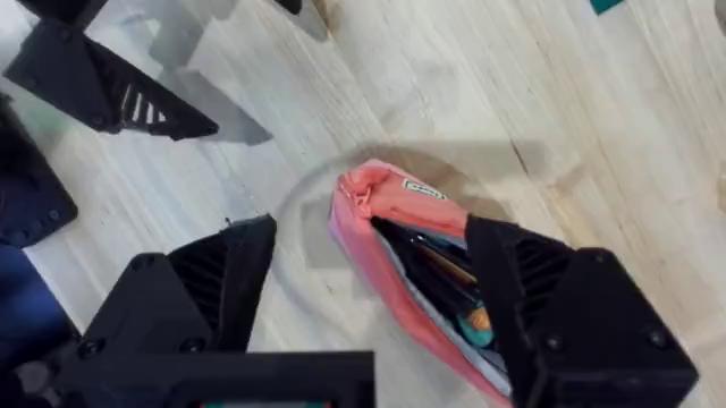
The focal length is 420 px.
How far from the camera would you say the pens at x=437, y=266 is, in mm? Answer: approximately 347 mm
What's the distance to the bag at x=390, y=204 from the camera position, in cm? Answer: approximately 29.1 cm
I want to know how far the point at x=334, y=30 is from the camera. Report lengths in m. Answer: approximately 0.362 m
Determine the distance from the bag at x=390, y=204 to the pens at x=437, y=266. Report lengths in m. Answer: approximately 0.088 m
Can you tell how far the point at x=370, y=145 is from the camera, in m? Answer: approximately 0.374 m
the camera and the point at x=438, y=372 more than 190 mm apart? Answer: yes
